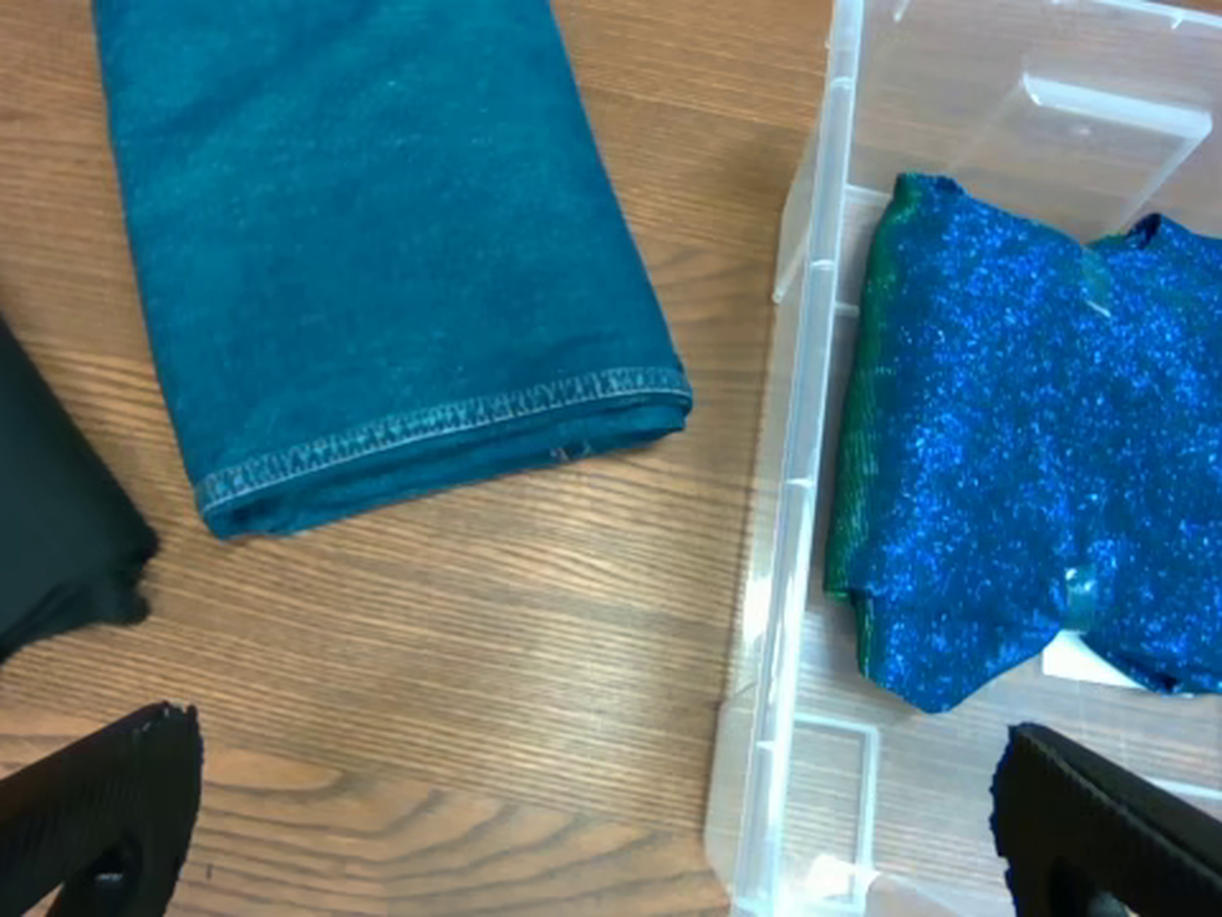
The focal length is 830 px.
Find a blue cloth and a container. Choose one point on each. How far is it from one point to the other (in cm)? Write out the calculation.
Blue cloth: at (413, 345), depth: about 34.3 cm
Container: at (1103, 110), depth: about 36.7 cm
Offset across the image: about 32.2 cm
Depth offset = 36.7 - 34.3 = 2.4 cm
Straight-line distance = sqrt(offset across the image^2 + depth offset^2) = sqrt(32.2^2 + 2.4^2) = 32.3 cm
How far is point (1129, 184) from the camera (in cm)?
40.1
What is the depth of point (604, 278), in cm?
36.3
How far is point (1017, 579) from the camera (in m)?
0.35
